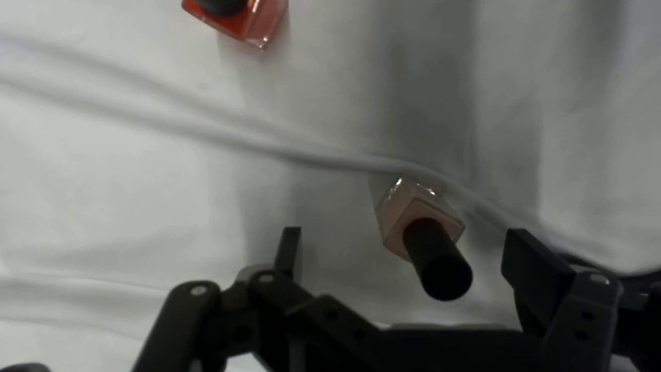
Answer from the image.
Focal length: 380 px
Q: Measure how far the surface at (329, 279) and the surface at (148, 239) are from each other.
A: 0.103 meters
Q: Say the depth of the surface at (177, 249).
A: 0.212 meters
Q: What depth does the camera see the surface at (467, 336) at?
A: 0.093 meters
